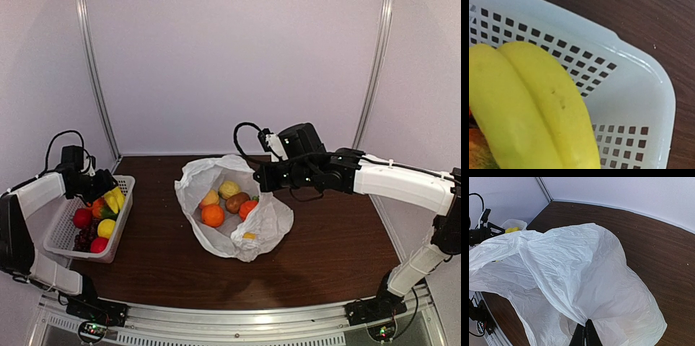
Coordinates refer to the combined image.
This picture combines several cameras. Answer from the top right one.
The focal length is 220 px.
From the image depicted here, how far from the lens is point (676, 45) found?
0.317m

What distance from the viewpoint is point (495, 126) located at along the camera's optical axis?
0.115 metres

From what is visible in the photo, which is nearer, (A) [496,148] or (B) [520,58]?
(A) [496,148]

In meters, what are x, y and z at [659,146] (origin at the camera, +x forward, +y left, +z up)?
(0.145, -0.055, -0.045)

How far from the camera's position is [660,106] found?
153 mm

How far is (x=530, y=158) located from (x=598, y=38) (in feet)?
0.295

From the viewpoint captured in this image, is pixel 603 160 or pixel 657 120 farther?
pixel 603 160

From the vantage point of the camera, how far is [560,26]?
0.463ft

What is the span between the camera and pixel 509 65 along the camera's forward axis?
132mm

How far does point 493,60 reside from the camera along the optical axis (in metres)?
0.126

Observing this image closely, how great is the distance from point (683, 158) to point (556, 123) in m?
0.236

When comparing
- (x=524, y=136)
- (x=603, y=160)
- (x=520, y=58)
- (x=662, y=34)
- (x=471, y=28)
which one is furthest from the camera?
(x=662, y=34)

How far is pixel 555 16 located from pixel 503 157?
0.313ft

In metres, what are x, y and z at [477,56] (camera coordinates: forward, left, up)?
(0.125, 0.066, 0.017)

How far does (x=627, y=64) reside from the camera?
0.514 ft

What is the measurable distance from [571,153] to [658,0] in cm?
29.9

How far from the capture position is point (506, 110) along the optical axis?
115mm
